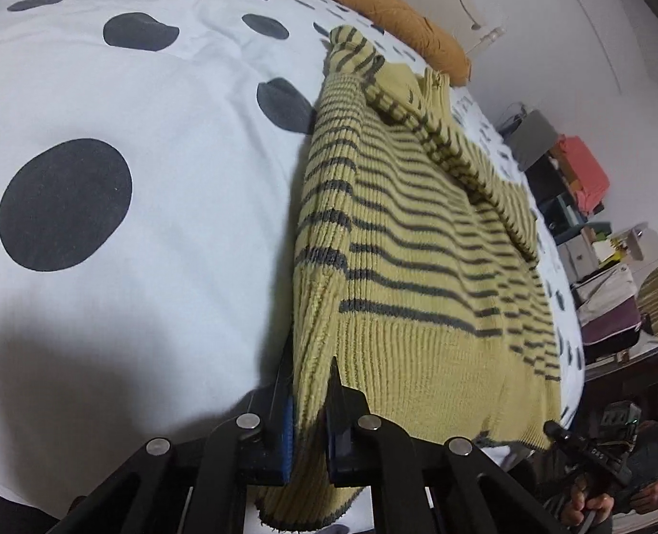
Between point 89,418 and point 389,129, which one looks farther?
point 389,129

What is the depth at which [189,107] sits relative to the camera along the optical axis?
0.136 meters

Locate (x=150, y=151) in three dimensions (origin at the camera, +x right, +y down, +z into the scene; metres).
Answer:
(-0.081, -0.055, 0.112)

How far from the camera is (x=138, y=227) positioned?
0.097 m

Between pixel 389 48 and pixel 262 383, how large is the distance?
86.2 cm

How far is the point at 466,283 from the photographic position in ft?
0.697

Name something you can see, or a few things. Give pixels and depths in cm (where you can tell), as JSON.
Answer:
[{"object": "white bedspread", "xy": [132, 125], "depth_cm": 11.0}, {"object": "yellow knit sweater", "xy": [415, 273], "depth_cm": 17.4}, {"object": "orange pillow", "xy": [386, 9]}]

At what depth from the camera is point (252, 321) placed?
113mm

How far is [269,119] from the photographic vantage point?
17.4 cm

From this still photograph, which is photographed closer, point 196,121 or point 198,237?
point 198,237

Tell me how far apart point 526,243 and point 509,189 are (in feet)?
0.319

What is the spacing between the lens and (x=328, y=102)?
0.199 meters

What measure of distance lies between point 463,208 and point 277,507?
31.4 centimetres

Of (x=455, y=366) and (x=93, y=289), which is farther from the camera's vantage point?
(x=455, y=366)

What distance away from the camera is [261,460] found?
6.1cm

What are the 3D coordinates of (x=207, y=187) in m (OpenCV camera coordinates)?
(-0.055, -0.037, 0.124)

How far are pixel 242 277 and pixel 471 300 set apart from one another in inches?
6.65

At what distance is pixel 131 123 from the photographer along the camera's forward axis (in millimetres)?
109
